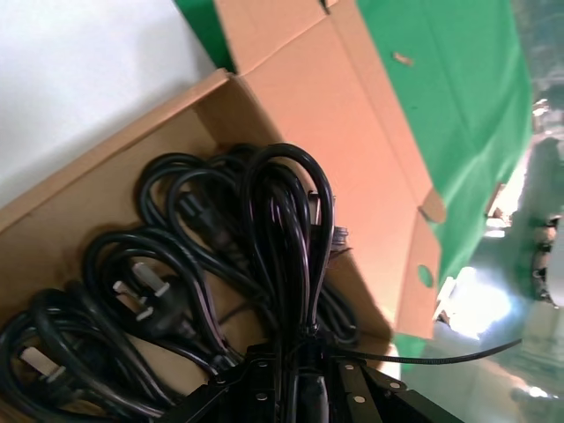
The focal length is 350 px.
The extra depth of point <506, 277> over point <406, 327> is 94 inches.
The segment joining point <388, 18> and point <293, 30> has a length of 7 inches.
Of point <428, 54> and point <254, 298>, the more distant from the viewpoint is point <428, 54>.
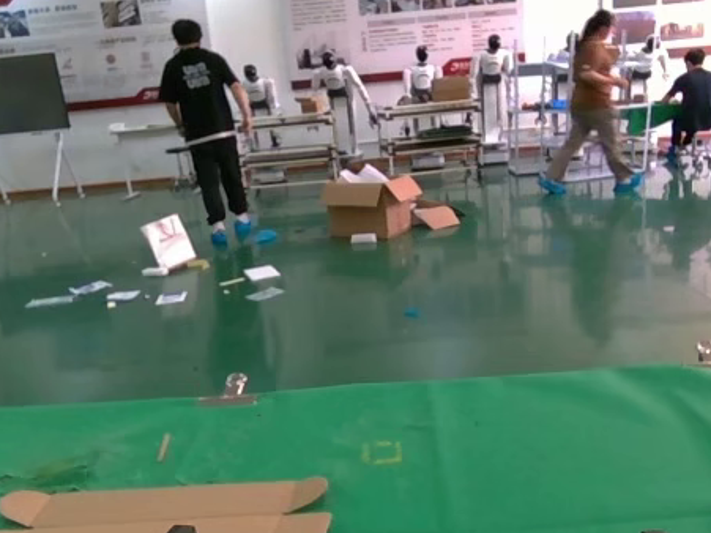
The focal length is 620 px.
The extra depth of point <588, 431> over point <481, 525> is 5 inches.
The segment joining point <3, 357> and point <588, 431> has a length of 125 inches.
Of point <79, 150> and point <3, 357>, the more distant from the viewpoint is point <79, 150>.
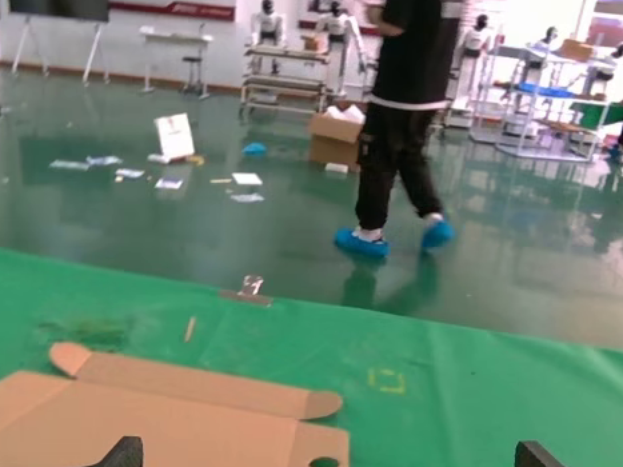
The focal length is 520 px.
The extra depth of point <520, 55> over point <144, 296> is 210 inches.
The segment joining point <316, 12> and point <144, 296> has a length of 256 inches.
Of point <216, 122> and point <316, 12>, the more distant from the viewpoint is point <316, 12>.
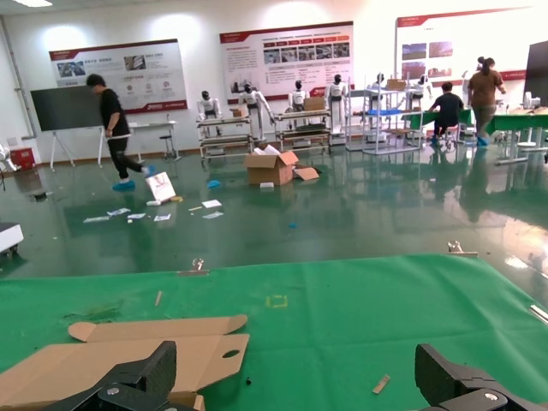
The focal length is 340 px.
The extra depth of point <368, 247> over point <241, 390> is 90 inches.
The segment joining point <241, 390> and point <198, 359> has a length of 3 inches.
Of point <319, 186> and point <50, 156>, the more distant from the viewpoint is point <50, 156>.
